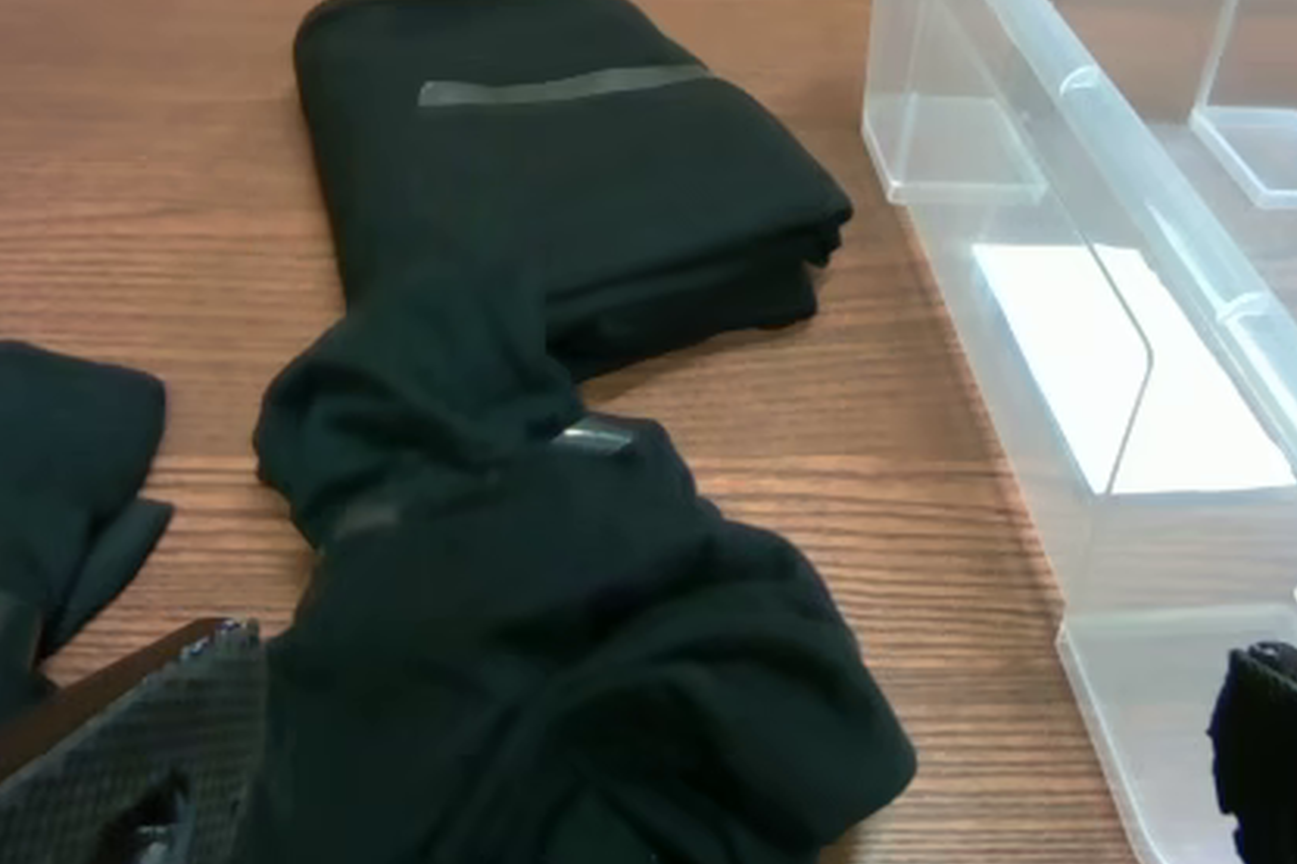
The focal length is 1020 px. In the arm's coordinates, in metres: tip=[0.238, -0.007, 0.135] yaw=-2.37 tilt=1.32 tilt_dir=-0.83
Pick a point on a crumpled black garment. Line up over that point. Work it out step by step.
Crumpled black garment: at (556, 600)
Where the gripper would land: below the image
Gap right in the image ≈ -0.028 m
Gap up in the image ≈ 0.065 m
Image right, in the arm's axes = (cos(yaw), sin(yaw)) = (cos(-2.37), sin(-2.37)) = (-0.717, -0.697)
Image up, in the arm's axes = (-sin(yaw), cos(yaw)) = (0.697, -0.717)
Move = gap right * image right + gap up * image up = -0.028 * (-0.717, -0.697) + 0.065 * (0.697, -0.717) = (0.065, -0.027) m
Goal = tip + move = (0.238, -0.007) + (0.065, -0.027) = (0.303, -0.034) m
Distance to move = sqrt(0.065^2 + (-0.027)^2) = 0.070 m
Lined up to begin with (within 0.02 m)? 0.070 >= 0.02, so no
